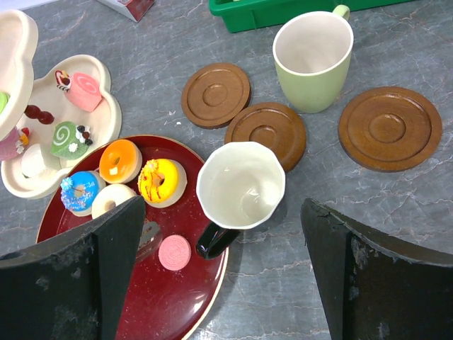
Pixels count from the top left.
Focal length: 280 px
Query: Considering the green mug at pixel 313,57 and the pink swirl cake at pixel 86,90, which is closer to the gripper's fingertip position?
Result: The green mug.
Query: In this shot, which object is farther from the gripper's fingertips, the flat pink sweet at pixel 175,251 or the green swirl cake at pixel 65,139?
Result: The green swirl cake.
